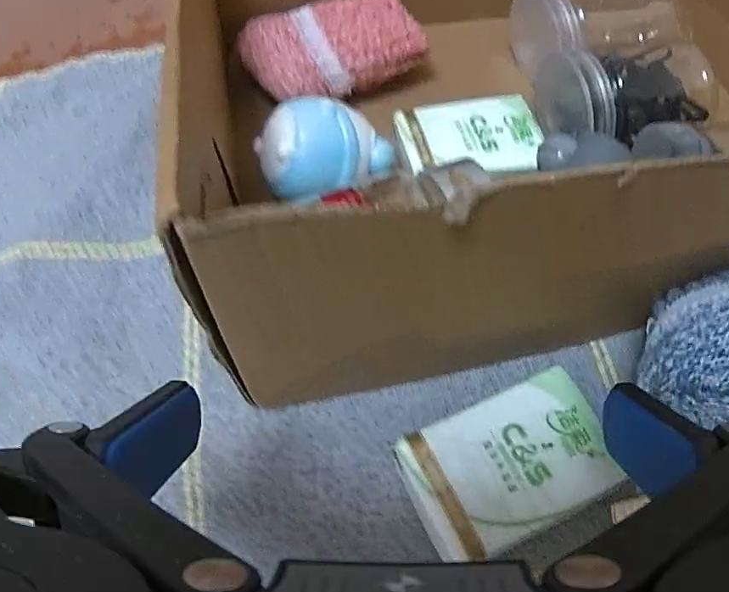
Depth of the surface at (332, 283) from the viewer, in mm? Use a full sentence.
In camera coordinates, the surface at (332, 283) has a depth of 153 mm.
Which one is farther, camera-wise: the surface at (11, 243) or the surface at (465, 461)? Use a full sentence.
Comparing the surface at (11, 243) with the surface at (465, 461), the object at greater depth is the surface at (11, 243).
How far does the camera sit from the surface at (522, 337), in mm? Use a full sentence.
The camera sees the surface at (522, 337) at a depth of 203 mm.
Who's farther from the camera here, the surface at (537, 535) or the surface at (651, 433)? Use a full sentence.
For the surface at (537, 535) versus the surface at (651, 433), the deeper object is the surface at (537, 535).
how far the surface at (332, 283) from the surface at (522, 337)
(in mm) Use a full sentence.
Measured point to point, the surface at (332, 283) and the surface at (522, 337) are 79 mm apart.
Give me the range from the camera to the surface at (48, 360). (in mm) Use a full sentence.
The surface at (48, 360) appears at a camera distance of 229 mm.
